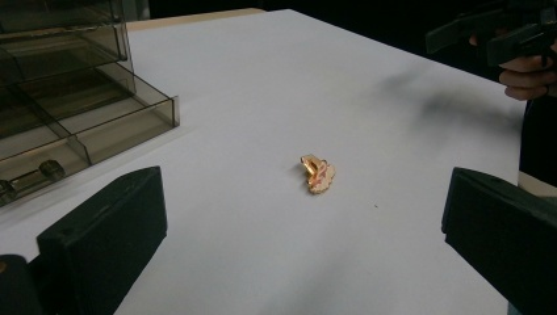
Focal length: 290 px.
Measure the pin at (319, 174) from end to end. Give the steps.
True span ≈ 3.1 cm
Endpoints: (315, 156), (324, 191)
Span in the image = √((324 − 315)² + (191 − 156)²) = 36 px
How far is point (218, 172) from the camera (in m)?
0.225
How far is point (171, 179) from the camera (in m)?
0.211
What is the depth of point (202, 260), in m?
0.166
